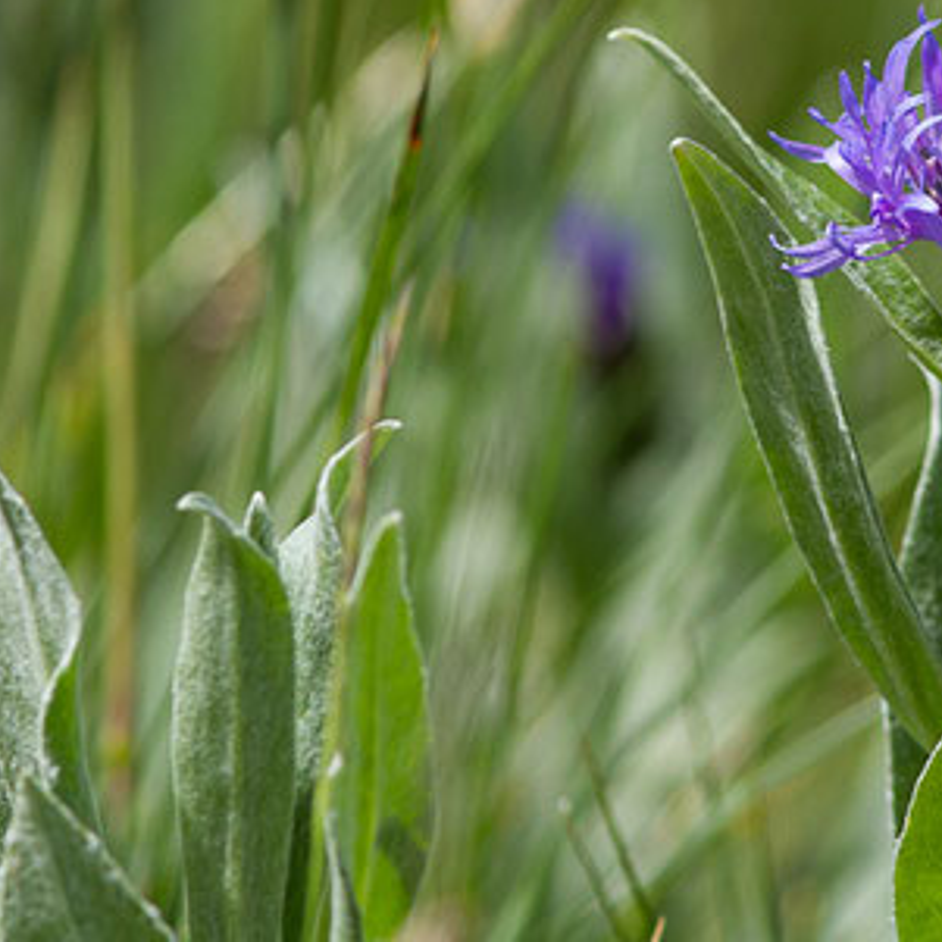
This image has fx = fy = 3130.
In this photo, does the lance-shaped leaf at pixel x=812, y=449 lie less than 20 cm from the point the shot was taken from?

Nope

distance camera the point at x=855, y=521
I need it in cm. Digits only.

28.6

distance camera the point at x=934, y=521
I need it in cm. Digits only.

31.9

Tell me how far into the scene the point at x=752, y=258 sits, measured from the camera. I need it in cm. Digits only.

28.7

the depth at the point at x=840, y=486 in cm? Digits only.

28.6

Can you measure the lance-shaped leaf at pixel x=812, y=449 to the point at x=840, y=486 in cm? Digits only.

0.4

